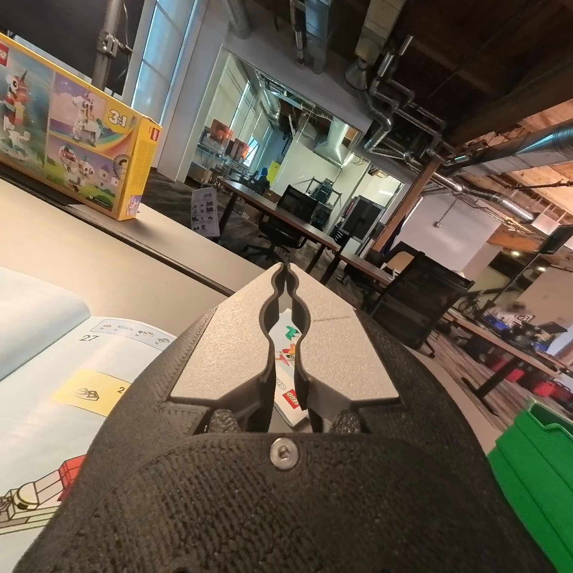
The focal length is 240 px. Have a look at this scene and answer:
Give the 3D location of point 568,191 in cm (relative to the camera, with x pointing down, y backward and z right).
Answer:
(-162.5, -410.9, 482.8)

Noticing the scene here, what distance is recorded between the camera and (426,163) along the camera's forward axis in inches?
173.37

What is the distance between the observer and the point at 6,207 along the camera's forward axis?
24.6cm

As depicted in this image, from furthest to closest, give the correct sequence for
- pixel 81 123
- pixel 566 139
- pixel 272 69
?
pixel 272 69 → pixel 566 139 → pixel 81 123

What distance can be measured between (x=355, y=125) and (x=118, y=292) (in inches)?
201.00

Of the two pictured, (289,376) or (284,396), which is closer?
(284,396)

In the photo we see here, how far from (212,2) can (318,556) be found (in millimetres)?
6032

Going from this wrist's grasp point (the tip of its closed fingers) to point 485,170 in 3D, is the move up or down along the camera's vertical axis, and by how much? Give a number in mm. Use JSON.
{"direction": "up", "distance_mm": 1774}

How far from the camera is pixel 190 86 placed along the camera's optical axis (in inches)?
165.67

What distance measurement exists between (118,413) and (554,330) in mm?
5869

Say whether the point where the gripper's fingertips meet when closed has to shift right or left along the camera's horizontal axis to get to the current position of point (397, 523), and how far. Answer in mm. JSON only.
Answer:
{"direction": "right", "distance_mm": 19}

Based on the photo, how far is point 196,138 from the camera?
472.8 cm

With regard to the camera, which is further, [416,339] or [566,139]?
[566,139]

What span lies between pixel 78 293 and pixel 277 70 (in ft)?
17.48

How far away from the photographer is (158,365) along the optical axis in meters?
0.07

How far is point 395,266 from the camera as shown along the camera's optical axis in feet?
7.93

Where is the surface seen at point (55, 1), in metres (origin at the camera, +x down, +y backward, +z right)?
(-1.406, -1.186, -1.137)

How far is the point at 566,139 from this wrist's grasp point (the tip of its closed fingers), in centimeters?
383.7

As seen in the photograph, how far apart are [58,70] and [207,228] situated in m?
2.02

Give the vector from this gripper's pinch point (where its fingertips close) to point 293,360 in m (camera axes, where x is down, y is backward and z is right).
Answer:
(0.093, -0.104, 0.008)

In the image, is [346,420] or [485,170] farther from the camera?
[485,170]

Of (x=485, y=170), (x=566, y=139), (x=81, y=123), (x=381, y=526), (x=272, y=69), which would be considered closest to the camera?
(x=381, y=526)

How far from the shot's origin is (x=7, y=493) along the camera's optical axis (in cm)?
8.9

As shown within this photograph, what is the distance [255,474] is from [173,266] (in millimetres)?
312

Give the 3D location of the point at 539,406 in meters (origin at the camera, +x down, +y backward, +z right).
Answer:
(0.102, -0.205, 0.215)

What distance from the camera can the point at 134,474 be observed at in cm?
4.7

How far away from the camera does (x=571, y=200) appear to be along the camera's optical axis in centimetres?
421.5
